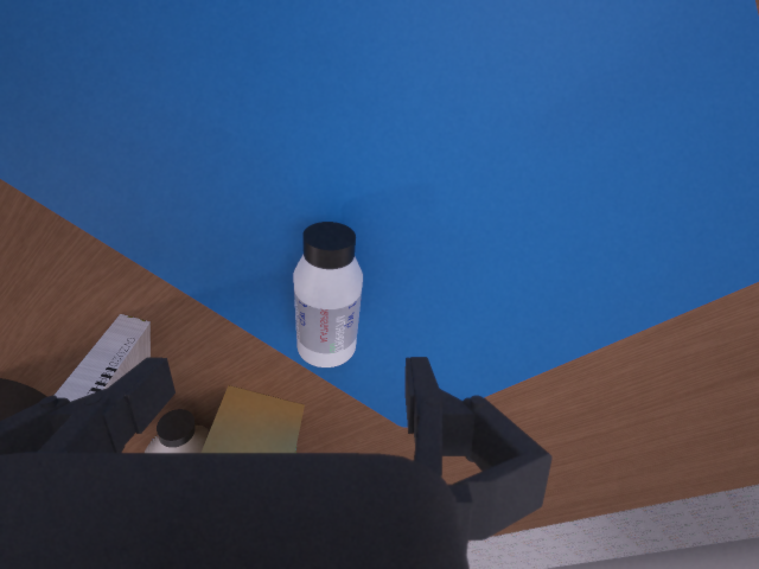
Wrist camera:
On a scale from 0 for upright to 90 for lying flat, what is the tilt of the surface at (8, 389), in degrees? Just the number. 8
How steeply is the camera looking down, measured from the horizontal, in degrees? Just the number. 50
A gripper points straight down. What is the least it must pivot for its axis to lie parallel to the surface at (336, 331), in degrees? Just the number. 68
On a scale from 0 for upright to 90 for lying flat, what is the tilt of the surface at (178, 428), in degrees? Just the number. 0
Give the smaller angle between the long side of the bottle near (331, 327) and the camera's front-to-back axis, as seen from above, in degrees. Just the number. 4
